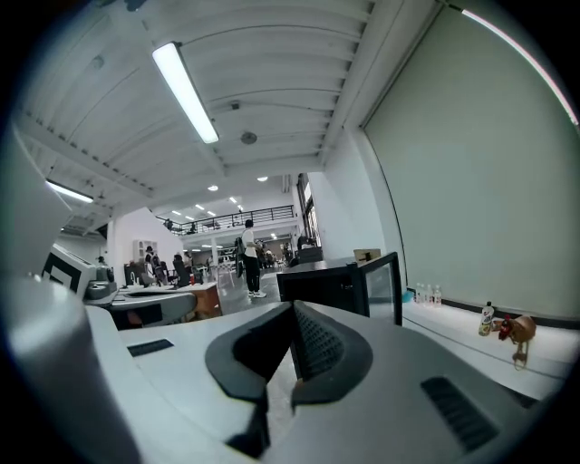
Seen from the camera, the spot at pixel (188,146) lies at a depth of 1.66 meters.
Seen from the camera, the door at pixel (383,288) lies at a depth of 0.65 meters.
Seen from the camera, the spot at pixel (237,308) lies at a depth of 2.47 meters.
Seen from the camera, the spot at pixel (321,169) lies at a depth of 2.72 meters.
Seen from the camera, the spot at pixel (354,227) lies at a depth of 1.95 meters.
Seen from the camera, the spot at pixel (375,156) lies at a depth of 1.52 meters.
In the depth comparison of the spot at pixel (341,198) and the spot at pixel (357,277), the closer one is the spot at pixel (357,277).
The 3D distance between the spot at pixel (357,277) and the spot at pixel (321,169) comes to 2.70 meters.
